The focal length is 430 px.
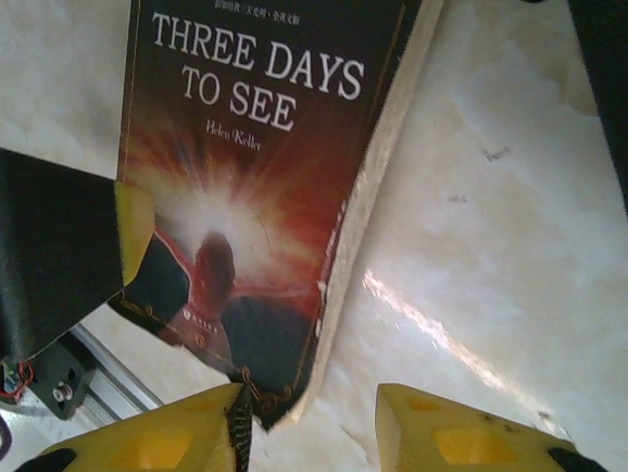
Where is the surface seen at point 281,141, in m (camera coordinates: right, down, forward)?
(-0.014, -0.040, 0.181)

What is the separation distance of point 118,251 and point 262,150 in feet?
0.26

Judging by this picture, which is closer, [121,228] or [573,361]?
[121,228]

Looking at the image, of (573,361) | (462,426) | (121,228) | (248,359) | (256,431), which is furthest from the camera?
(256,431)

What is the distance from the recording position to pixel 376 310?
19.7 cm

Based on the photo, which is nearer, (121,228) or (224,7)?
(121,228)

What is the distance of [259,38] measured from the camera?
6.96 inches

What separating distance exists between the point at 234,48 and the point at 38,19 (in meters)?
0.14

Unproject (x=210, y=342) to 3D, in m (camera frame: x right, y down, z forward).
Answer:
(-0.055, 0.057, 0.226)

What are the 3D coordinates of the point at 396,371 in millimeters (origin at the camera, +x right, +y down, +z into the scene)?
(39, 64, 200)

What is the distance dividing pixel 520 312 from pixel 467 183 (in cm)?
5.6

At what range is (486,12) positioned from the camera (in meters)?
0.15

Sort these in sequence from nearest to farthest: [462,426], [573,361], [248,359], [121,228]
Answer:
1. [462,426]
2. [121,228]
3. [573,361]
4. [248,359]

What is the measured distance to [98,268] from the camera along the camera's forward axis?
0.426 feet

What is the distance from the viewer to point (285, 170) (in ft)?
0.60

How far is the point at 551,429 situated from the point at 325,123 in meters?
0.16

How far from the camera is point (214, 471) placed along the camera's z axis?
0.07m

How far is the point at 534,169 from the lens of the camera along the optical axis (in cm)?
15.7

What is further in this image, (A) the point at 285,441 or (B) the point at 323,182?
(A) the point at 285,441

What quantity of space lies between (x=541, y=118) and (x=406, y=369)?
0.12 m

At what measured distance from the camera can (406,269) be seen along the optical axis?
18.6 cm

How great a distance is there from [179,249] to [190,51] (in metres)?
0.10

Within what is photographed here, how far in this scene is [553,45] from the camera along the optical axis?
146 mm
